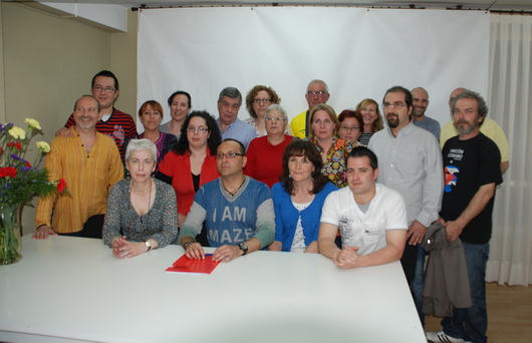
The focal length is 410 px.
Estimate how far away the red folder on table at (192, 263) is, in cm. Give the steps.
Edges: (172, 264), (219, 263)
Actual span ~ 21.7 cm
Span in the image = sqrt((219 - 172)**2 + (264 - 263)**2) = 47 px
Distance from the camera = focal length * actual span / span in the image = 410 * 21.7 / 47 = 189.3 cm
